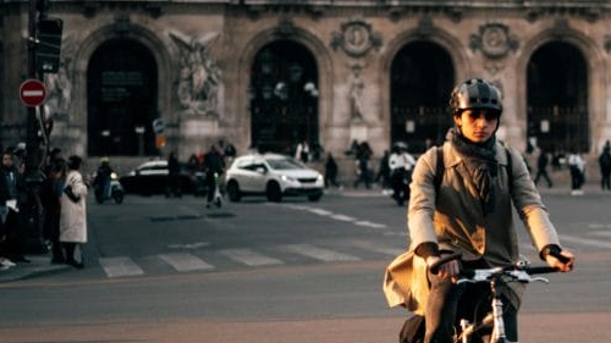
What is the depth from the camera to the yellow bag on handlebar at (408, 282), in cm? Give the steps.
Opposite edges: (408, 250), (408, 311)
True size across the view ≈ 31.0 cm
Size in the image = 311 - 250 = 61 px
Focal length ≈ 1960 px
Depth = focal length · true size / size in the image = 1960 · 31.0 / 61 = 996.1 cm
